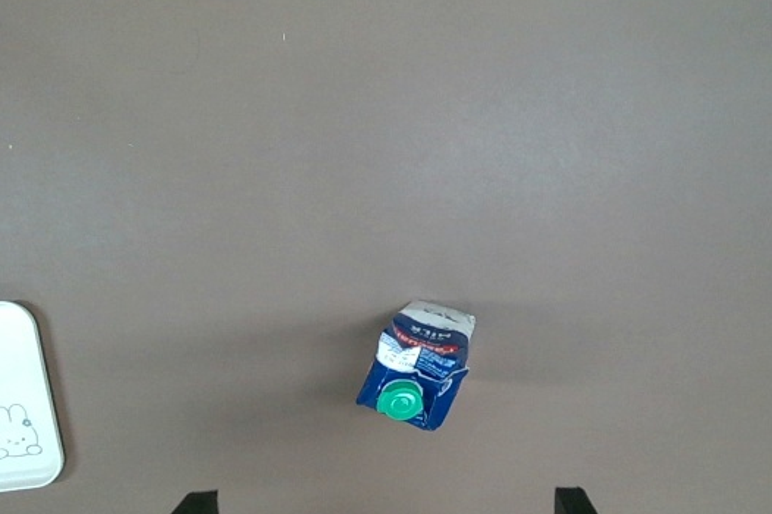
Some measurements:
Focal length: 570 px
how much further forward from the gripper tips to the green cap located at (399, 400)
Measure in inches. 10.4in.
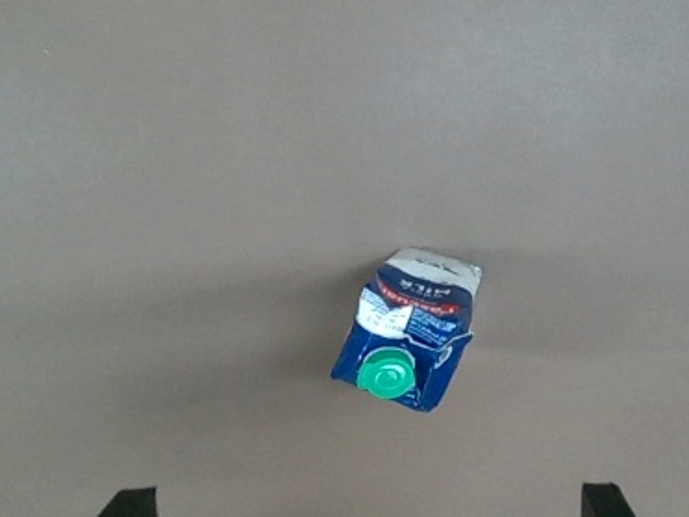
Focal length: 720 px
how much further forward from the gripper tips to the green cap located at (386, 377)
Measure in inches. 10.5in.
